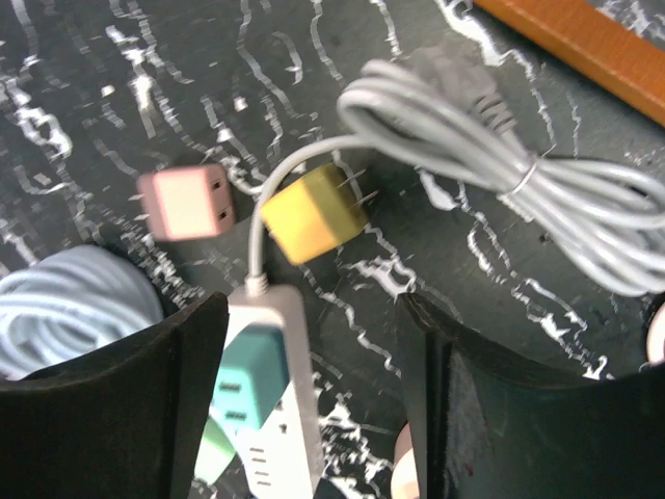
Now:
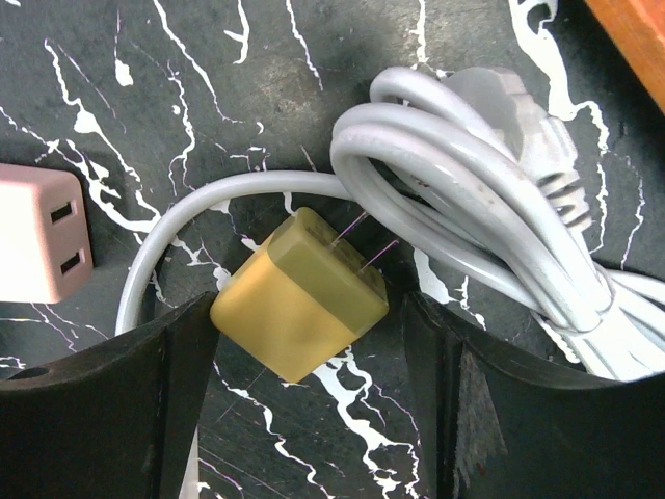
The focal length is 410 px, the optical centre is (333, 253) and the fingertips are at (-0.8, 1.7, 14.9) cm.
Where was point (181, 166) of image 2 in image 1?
[273, 150]
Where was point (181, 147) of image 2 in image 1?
[271, 138]
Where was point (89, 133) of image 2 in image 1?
[225, 141]
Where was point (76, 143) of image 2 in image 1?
[219, 148]
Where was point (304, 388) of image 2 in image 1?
[370, 289]
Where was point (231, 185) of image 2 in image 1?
[301, 153]
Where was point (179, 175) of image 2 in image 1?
[273, 155]
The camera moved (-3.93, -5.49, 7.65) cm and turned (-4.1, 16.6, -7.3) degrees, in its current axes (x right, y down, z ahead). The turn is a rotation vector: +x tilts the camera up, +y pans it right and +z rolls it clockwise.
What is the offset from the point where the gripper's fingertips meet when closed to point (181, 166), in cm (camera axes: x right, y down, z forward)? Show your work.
Same point in image 1: (273, 150)
Lens distortion: small
Without the rotation = (273, 150) rotated by (4.1, -16.6, 7.3) degrees = (158, 92)
Shift in y = 92 - 166 = -74 px
Pixels from centre = 92 - 253 = -161 px
Depth = (focal length × move down - pixels from centre × move ahead) / shift = (410 × (-5.49) - (-161) × 7.65) / (-74) = (-2250.9 - (-1231.65)) / (-74) = -1019.25 / (-74) = 13.8 cm
Right of the camera = (x - centre x) × depth / focal length = (181 - 333) × 13.8 / 410 = -5.1 cm
Down from the camera = (y - centre y) × depth / focal length = (166 - 253) × 13.8 / 410 = -2.9 cm
Offset = (right, down, depth) - fingertips = (-5.1, -2.9, 13.8) - (-0.8, 1.7, 14.9) = (-4.3, -4.6, -1.1) cm
If I closed now, would that point be between the fingertips? no
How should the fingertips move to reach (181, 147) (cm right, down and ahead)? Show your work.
Same point in image 1: (271, 138)
Lens distortion: small
Without the rotation = (271, 138) rotated by (4.1, -16.6, 7.3) degrees = (157, 78)
Shift in y = 78 - 147 = -69 px
Pixels from centre = 78 - 253 = -175 px
Depth = (focal length × move down - pixels from centre × move ahead) / shift = (410 × (-5.49) - (-175) × 7.65) / (-69) = (-2250.9 - (-1338.75)) / (-69) = -912.15 / (-69) = 13.2 cm
Right of the camera = (x - centre x) × depth / focal length = (181 - 333) × 13.2 / 410 = -4.9 cm
Down from the camera = (y - centre y) × depth / focal length = (147 - 253) × 13.2 / 410 = -3.4 cm
Offset = (right, down, depth) - fingertips = (-4.9, -3.4, 13.2) - (-0.8, 1.7, 14.9) = (-4.1, -5.1, -1.7) cm
If I closed now, would that point be between the fingertips? no
